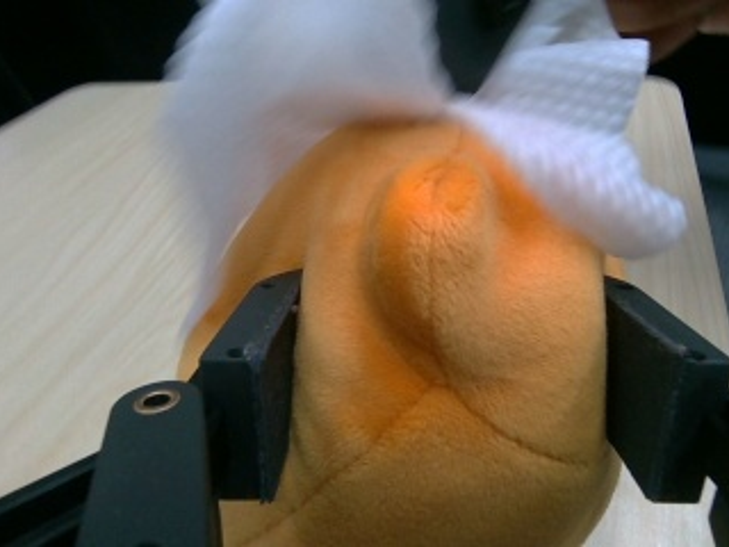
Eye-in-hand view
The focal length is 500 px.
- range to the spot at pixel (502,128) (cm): 9
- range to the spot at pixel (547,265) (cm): 8
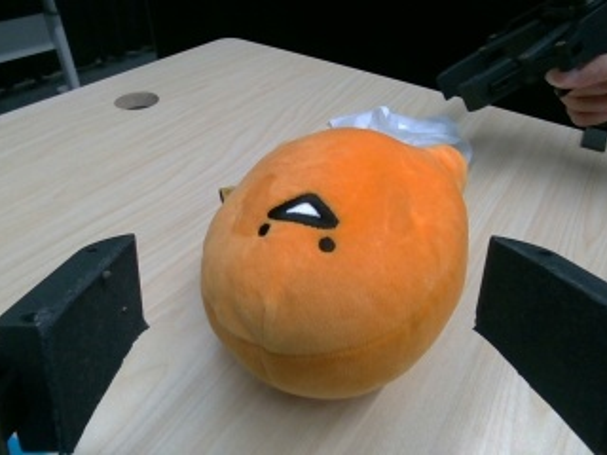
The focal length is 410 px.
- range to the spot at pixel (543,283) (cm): 8
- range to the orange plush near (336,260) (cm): 15
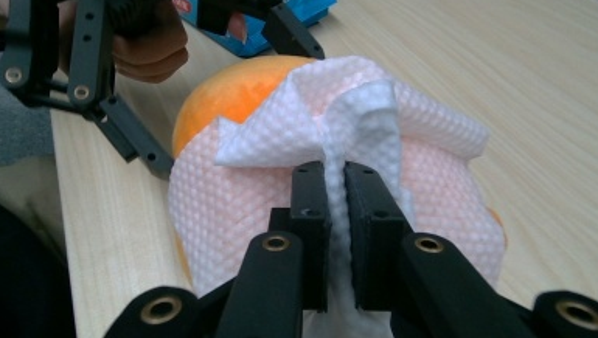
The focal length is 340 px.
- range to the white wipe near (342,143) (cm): 11
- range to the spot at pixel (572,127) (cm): 27
